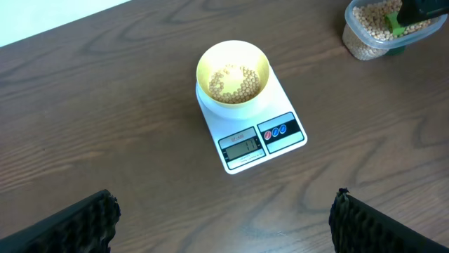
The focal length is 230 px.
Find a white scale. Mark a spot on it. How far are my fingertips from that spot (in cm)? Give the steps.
Where the fingertips would meet: pixel (224, 207), depth ~ 9.5 cm
White scale: pixel (257, 132), depth ~ 39.5 cm
Ahead = object depth - fingertip depth = 39.5 - 9.5 = 30.0 cm
Right of the fingertips ~ 5.5 cm
Down from the fingertips ~ -2.3 cm
Distance = sqrt(ahead**2 + right**2 + down**2) = sqrt(30.0**2 + 5.5**2 + (-2.3)**2) = 30.6 cm
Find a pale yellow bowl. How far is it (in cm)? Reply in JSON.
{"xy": [237, 53], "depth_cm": 40.0}
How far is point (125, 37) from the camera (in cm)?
51.1
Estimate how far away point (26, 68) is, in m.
0.498
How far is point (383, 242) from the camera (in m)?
0.071
